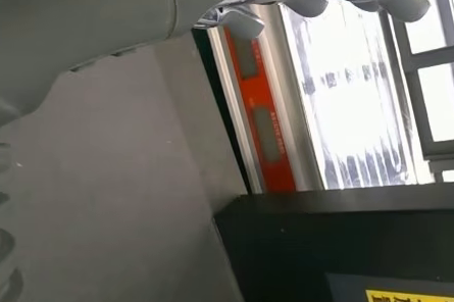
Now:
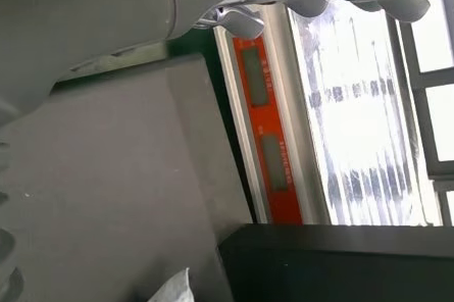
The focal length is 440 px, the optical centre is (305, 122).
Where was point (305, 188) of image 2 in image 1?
[298, 160]
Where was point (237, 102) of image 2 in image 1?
[227, 75]
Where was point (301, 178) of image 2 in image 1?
[294, 151]
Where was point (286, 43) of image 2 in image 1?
[273, 14]
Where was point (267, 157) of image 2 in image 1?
[260, 129]
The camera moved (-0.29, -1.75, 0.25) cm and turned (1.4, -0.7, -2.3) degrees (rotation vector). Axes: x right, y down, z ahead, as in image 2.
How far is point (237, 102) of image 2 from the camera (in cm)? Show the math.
Same point in image 1: (227, 75)
Lens distortion: small
Without the rotation = (227, 75) rotated by (-1.4, 0.7, 2.3) degrees = (234, 83)
Disparity in y = 83 - 102 = -19 px
Pixels from centre = 83 - 122 = -39 px
Depth = (focal length · move down - pixels from centre · move ahead) / disparity = (440 · (-1.75) - (-39) · 0.25) / (-19) = (-770 - (-9.75)) / (-19) = -760.25 / (-19) = 40.0 cm
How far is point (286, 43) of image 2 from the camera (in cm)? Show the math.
Same point in image 1: (273, 14)
Lens distortion: small
Without the rotation = (273, 14) rotated by (-1.4, 0.7, 2.3) degrees = (283, 24)
Disparity in y = 24 - 43 = -19 px
Pixels from centre = 24 - 122 = -98 px
Depth = (focal length · move down - pixels from centre · move ahead) / disparity = (440 · (-1.75) - (-98) · 0.25) / (-19) = (-770 - (-24.5)) / (-19) = -745.5 / (-19) = 39.2 cm
